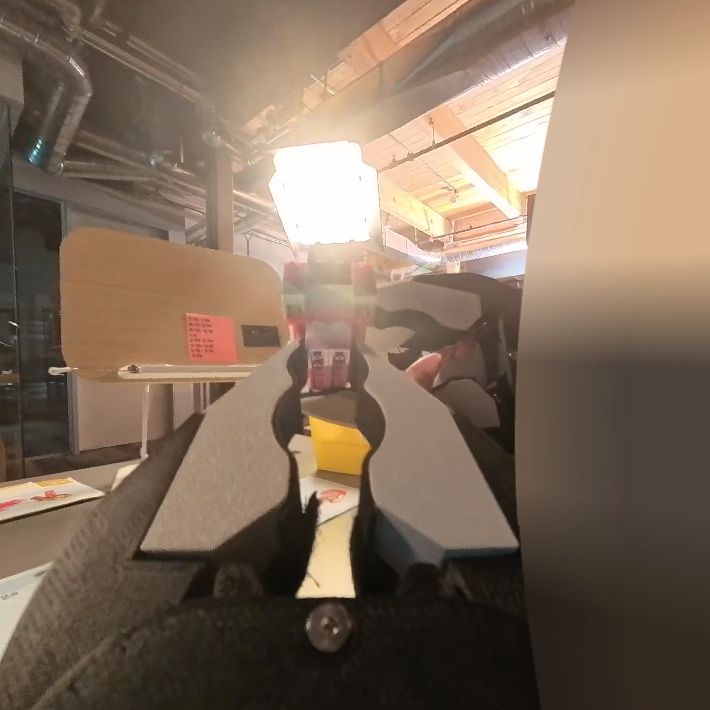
Q1. Tell me the distance from the viewpoint to the point at [228, 192].
A1. That's 3.19 meters.

Q2. Which is more close to camera, the point at [28, 446] or the point at [116, 572]?
A2. The closer one is the point at [116, 572].

Q3. Give me the range from the camera to the point at [201, 106].
A3. Looks like 2.80 meters.

Q4. Is the separation between the point at [54, 215] and the camera under 2 meters?
A4. Nope.

Q5. Please estimate how far the point at [295, 51] lies from the point at [431, 460].
A5. Roughly 3.32 meters in a straight line.

Q6. Could you tell me how far apart the point at [201, 106] and the point at [28, 446] really are?
A6. It's about 3.39 meters.

